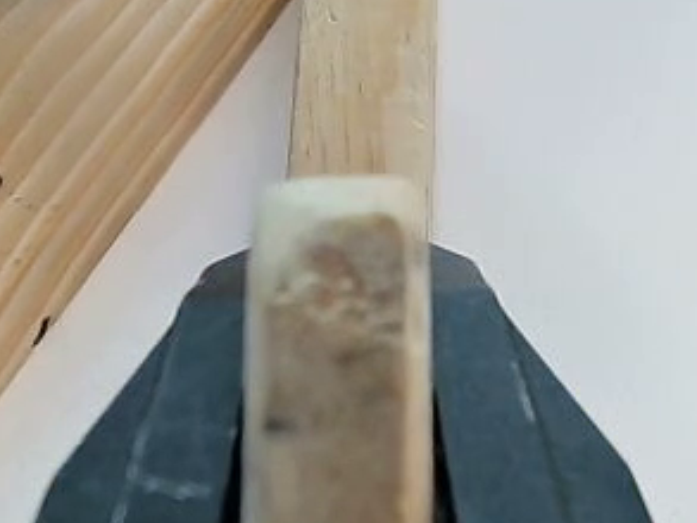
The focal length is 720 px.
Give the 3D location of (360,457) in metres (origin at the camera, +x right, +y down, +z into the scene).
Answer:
(0.001, 0.016, 0.059)

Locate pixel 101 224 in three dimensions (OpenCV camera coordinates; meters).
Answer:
(-0.064, -0.010, 0.184)

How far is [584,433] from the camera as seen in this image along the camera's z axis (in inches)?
2.50

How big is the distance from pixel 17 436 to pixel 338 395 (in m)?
0.149

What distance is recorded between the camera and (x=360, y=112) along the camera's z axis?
16.8 centimetres

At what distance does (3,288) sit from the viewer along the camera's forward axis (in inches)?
6.62

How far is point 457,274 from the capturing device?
0.258 feet

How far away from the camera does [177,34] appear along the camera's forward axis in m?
0.185

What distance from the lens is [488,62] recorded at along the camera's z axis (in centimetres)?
20.2

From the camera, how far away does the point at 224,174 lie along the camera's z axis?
195mm

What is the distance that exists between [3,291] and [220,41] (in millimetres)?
84

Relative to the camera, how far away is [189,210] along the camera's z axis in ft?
0.634

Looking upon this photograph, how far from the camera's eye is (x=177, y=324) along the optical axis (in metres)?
0.072

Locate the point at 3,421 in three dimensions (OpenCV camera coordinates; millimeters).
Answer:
(-87, 40, 181)
